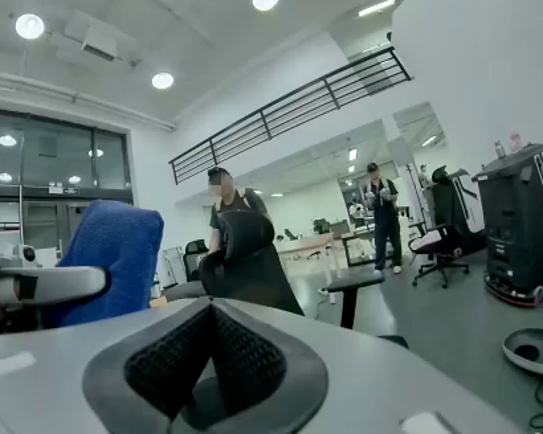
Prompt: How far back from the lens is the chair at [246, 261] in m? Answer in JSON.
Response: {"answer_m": 0.75}

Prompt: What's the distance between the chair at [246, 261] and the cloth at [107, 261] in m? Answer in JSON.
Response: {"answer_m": 0.63}

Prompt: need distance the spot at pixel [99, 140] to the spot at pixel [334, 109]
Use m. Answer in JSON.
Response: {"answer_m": 5.57}

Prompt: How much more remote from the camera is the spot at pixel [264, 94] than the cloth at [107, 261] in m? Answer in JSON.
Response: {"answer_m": 4.15}

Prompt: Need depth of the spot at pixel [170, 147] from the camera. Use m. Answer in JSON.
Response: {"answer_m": 5.44}

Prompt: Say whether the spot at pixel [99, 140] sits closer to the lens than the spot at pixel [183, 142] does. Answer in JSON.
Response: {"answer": true}

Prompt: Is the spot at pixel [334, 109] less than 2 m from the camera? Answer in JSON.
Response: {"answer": false}

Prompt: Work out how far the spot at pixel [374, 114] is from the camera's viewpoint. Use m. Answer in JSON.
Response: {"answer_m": 3.40}

